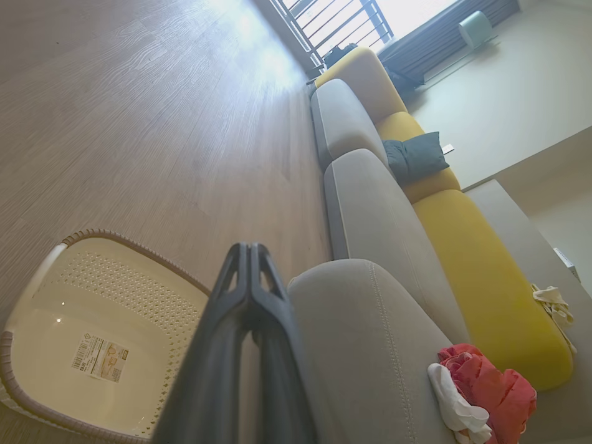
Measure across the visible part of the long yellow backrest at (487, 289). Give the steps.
Actual size ≈ 108.5 cm
Opposite edges: (429, 195), (550, 389)
Size in pixels = √((550 - 429)² + (389 - 195)²) = 229 px
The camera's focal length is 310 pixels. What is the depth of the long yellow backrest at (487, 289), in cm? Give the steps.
Depth = focal length × actual size / size in pixels = 310 × 108.5 / 229 = 146.9 cm
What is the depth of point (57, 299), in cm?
45.9
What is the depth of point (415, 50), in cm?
316.5
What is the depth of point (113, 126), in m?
0.737
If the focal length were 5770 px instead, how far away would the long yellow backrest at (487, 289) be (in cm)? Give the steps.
Depth = focal length × actual size / size in pixels = 5770 × 108.5 / 229 = 2733.8 cm
